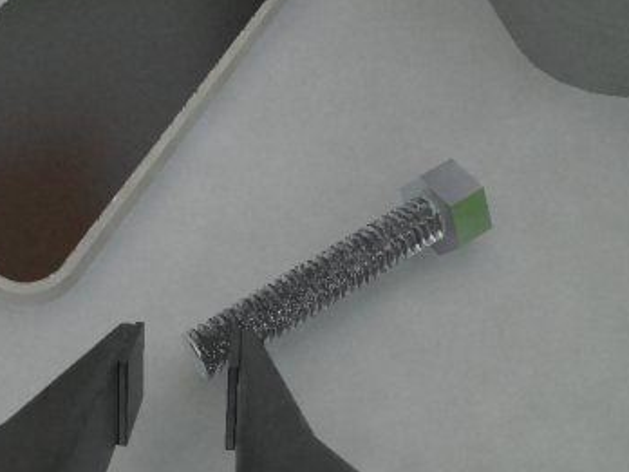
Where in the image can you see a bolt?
[349, 264]

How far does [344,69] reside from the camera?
0.231m

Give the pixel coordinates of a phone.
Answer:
(67, 102)

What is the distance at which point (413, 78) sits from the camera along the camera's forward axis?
22.9cm

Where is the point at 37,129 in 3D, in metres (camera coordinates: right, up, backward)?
(-0.073, 0.028, -0.206)

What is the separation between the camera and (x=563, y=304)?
7.25 inches

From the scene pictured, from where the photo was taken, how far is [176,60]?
0.222 metres

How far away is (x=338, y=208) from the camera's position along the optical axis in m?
0.201

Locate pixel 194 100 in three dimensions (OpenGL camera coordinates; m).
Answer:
(-0.032, 0.036, -0.213)

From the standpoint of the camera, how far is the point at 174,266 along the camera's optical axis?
0.624ft

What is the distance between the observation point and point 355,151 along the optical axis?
21.3cm

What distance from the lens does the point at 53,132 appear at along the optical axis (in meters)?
0.205
